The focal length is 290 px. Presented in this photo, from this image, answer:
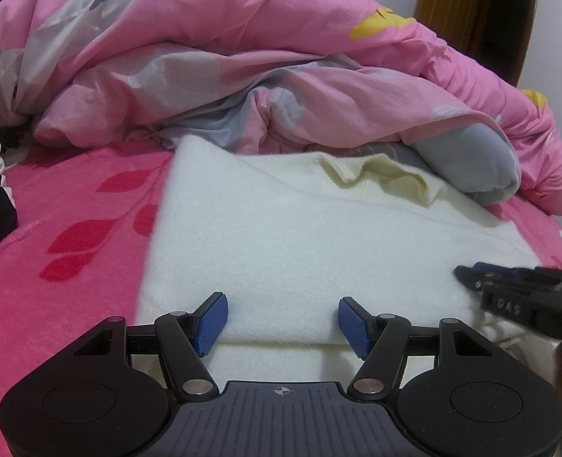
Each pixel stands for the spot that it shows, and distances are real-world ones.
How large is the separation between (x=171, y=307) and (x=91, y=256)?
9.0 centimetres

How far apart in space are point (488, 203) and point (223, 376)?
0.408 m

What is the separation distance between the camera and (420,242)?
0.713 feet

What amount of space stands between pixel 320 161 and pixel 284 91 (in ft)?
0.303

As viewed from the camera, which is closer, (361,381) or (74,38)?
(361,381)

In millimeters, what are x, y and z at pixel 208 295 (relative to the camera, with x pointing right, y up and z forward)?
(-39, -36, 152)

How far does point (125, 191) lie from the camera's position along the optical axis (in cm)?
24.9

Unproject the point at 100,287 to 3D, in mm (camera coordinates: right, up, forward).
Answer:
(-117, -37, 160)

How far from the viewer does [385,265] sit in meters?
0.191

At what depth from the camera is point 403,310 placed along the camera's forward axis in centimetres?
16.2

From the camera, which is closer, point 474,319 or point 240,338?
point 240,338

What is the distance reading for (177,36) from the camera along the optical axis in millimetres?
255

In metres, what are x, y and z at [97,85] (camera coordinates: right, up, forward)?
(-0.198, 0.155, 0.239)

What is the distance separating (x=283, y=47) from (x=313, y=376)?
345 millimetres

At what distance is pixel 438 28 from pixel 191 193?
2346mm

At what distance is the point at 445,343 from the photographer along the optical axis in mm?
74

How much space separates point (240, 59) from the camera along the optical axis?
0.936 feet

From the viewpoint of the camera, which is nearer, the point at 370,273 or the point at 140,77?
the point at 370,273

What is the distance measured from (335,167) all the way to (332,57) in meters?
0.159

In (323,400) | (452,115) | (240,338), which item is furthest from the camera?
(452,115)

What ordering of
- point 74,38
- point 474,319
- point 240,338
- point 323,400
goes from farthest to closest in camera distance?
point 74,38 → point 474,319 → point 240,338 → point 323,400

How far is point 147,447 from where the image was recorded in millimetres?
39

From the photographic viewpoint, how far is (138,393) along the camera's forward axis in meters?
0.054
